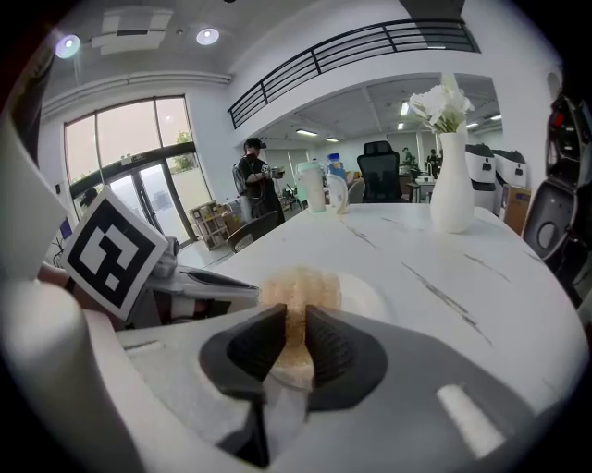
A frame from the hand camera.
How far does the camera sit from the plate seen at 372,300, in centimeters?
About 14 cm.
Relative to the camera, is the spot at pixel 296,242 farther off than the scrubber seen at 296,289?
yes
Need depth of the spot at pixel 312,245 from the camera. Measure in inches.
Roughly 12 in from the viewpoint.
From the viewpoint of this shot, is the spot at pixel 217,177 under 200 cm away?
no
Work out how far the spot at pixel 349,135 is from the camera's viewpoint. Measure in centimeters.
Roughly 457 cm.
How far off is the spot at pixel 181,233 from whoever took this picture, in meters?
It's about 3.04 m away.
